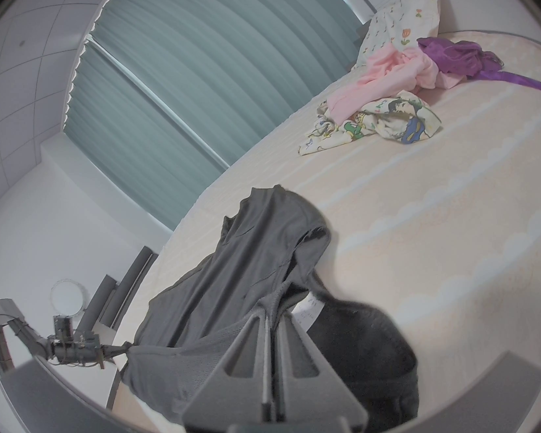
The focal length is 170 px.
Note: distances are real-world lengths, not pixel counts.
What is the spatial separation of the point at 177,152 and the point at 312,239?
6.452 feet

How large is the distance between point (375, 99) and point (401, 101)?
0.187ft

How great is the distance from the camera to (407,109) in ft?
0.49

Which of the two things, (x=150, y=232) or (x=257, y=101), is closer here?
(x=257, y=101)

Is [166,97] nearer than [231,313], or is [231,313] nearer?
[231,313]

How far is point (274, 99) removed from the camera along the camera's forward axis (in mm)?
1297

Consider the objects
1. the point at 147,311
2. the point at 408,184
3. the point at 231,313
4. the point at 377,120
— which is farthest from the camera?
the point at 147,311

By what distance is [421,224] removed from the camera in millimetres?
111

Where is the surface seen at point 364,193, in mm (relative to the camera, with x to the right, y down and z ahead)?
(107, -27, 179)

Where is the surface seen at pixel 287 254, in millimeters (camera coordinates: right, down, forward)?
(19, 43, 187)

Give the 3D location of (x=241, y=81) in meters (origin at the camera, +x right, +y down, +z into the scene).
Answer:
(-0.242, -1.147, 1.211)

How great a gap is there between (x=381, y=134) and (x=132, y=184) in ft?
8.86

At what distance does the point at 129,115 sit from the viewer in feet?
4.37

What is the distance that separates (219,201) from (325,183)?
525 mm

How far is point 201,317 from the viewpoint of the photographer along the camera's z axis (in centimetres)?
22.0

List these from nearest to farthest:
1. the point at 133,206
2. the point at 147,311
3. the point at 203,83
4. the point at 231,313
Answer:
the point at 231,313 → the point at 147,311 → the point at 203,83 → the point at 133,206

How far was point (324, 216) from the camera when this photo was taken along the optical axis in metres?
0.20

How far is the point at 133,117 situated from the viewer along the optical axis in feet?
4.47

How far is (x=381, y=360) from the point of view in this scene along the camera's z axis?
0.232 ft

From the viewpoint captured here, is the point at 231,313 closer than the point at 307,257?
No

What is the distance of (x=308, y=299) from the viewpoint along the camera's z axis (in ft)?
0.40

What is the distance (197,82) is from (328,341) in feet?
6.01

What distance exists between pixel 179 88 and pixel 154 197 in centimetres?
146.4
